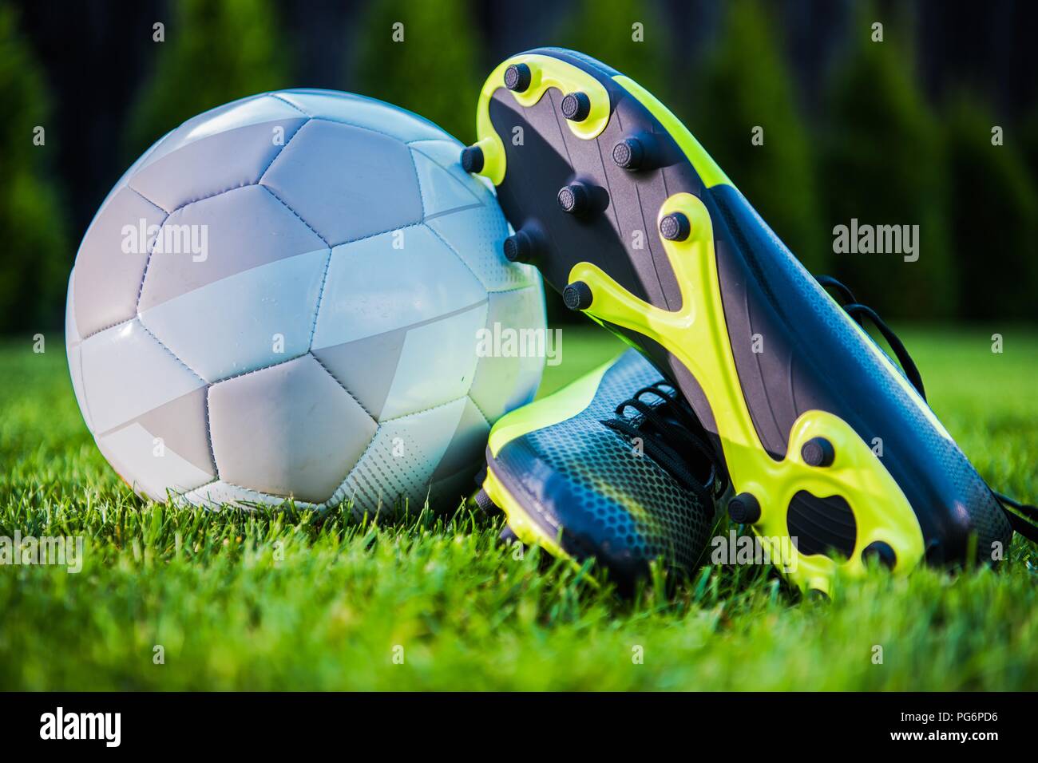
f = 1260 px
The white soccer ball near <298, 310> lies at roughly 22.1 inches from the camera.
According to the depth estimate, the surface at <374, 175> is 23.4 inches from the camera.
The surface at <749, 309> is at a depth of 21.6 inches.
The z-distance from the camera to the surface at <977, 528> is 20.7 inches.
